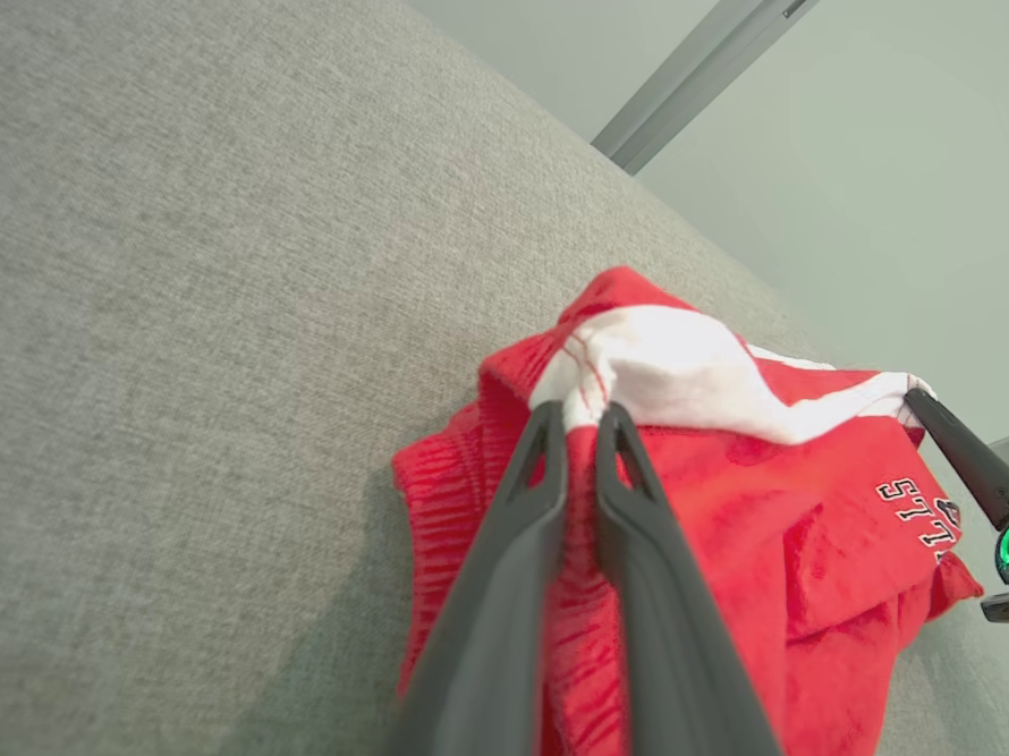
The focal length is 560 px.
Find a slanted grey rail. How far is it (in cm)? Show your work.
Position in the image: (701, 68)
Opposite edges: (678, 45), (722, 91)
Size in pixels = sqrt((722 - 678)^2 + (91 - 45)^2) = 64 px
Real size: about 6.8 cm
Depth = focal length * real size / size in pixels = 560 * 6.8 / 64 = 59.5 cm
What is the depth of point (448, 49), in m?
0.26
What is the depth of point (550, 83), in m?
0.57
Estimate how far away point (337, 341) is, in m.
0.14
